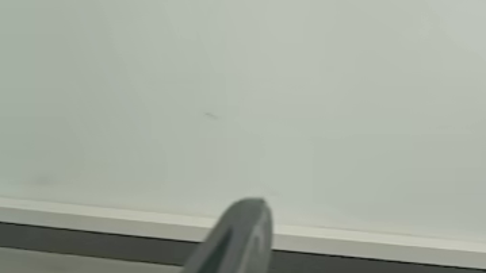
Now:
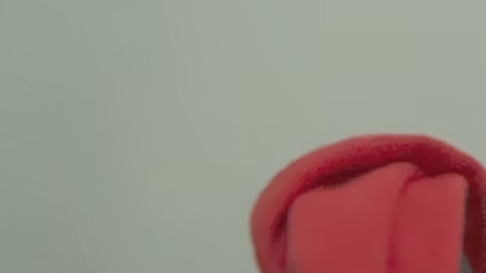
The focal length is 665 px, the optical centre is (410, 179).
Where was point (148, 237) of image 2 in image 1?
out of view
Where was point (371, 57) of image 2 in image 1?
out of view
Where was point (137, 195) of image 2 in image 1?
out of view
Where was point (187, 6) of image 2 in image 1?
out of view
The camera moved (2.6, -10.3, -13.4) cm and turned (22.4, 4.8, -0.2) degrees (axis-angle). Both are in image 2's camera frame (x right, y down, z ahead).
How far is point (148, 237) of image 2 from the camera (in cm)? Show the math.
Same point in image 1: out of view, so can't triangulate
Depth by eye ≈ 67.6 cm
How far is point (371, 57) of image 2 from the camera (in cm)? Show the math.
Same point in image 1: out of view, so can't triangulate
Depth by eye ≈ 62.9 cm
